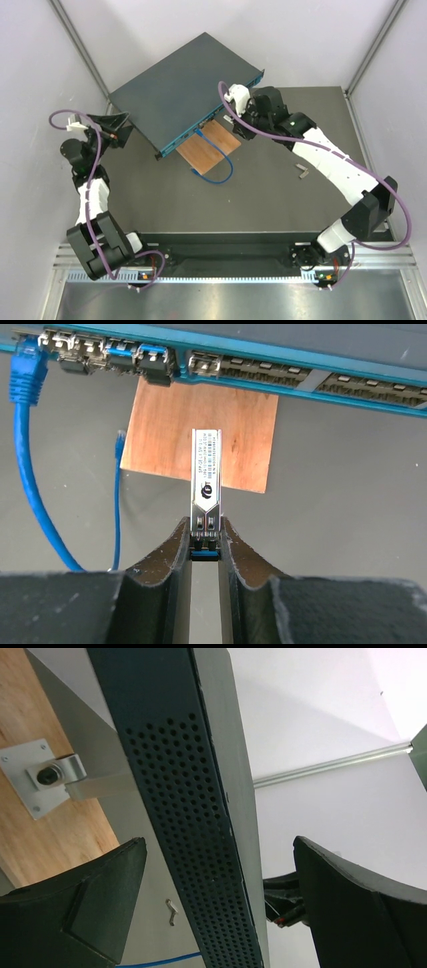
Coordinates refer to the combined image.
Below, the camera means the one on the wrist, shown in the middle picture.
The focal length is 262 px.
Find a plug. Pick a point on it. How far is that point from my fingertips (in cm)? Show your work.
Where the fingertips would meet: at (206, 521), depth ≈ 14.9 cm
Plug: at (205, 467), depth ≈ 12.1 cm
Ahead = object depth - fingertip depth = 12.1 - 14.9 = -2.8 cm
Right of the fingertips ≈ 0.0 cm
Down from the fingertips ≈ -2.9 cm
Straight-line distance = √(ahead² + right² + down²) = √((-2.8)² + 0.0² + (-2.9)²) = 4.0 cm
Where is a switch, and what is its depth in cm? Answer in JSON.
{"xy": [287, 374], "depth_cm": 12.9}
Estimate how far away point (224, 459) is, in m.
0.402
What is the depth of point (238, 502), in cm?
40.4
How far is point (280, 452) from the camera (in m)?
0.418
